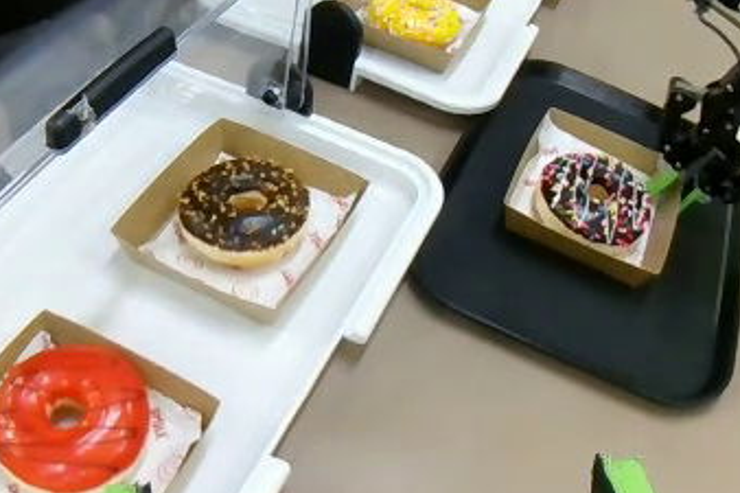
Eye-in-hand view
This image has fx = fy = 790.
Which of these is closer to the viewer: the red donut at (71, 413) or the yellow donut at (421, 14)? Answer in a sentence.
Measured from the camera, the closer of the red donut at (71, 413) and the yellow donut at (421, 14) is the red donut.

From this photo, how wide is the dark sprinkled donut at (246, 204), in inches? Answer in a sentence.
The dark sprinkled donut at (246, 204) is roughly 3.6 inches across.

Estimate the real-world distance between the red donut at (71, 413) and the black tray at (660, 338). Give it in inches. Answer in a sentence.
The estimated distance from the black tray at (660, 338) to the red donut at (71, 413) is 16.0 inches.

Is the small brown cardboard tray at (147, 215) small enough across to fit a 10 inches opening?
yes

